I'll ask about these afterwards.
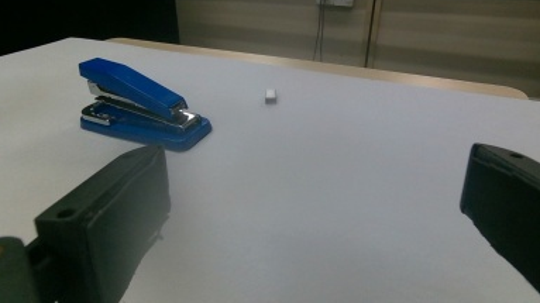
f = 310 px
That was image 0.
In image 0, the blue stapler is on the left.
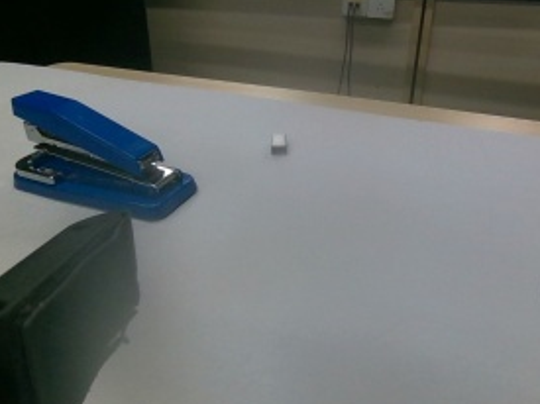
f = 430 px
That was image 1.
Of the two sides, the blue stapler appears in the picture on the left.
